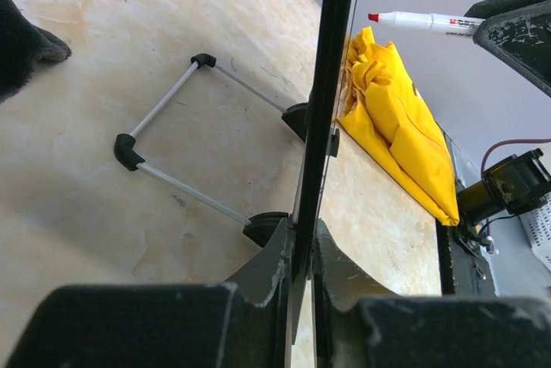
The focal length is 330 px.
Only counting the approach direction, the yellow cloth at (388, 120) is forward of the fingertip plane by 0.267 m.
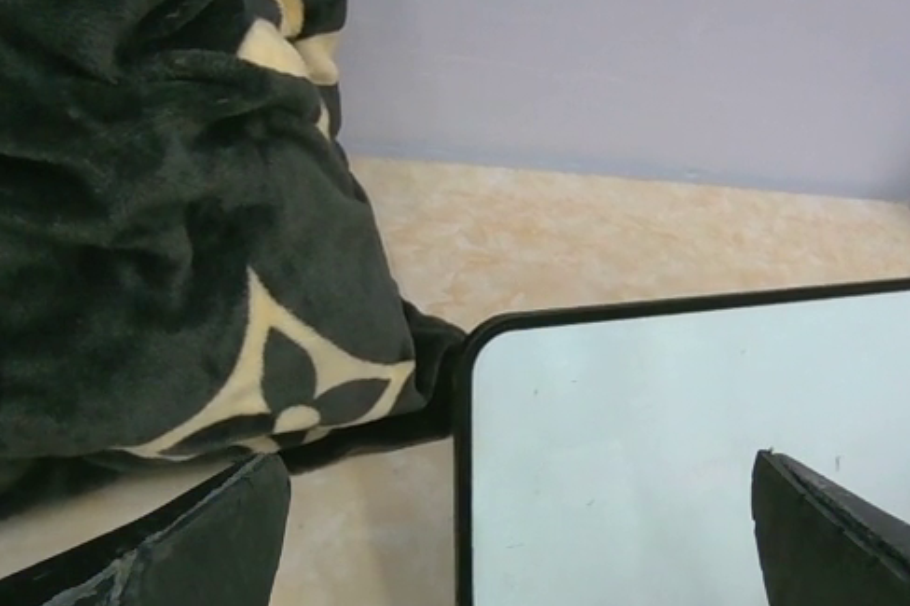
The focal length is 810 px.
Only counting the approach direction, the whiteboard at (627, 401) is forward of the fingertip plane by 0.110 m.
